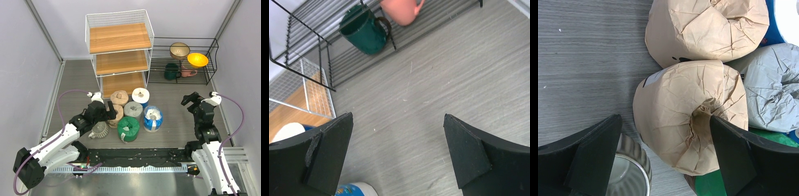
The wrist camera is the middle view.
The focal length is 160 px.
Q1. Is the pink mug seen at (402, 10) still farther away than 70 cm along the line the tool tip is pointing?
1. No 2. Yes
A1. 1. No

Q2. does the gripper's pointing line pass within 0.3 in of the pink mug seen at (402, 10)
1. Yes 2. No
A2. 2. No

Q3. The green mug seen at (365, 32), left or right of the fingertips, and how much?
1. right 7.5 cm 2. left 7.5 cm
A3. 2. left 7.5 cm

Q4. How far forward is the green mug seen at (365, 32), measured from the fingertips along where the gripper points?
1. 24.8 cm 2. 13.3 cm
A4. 1. 24.8 cm

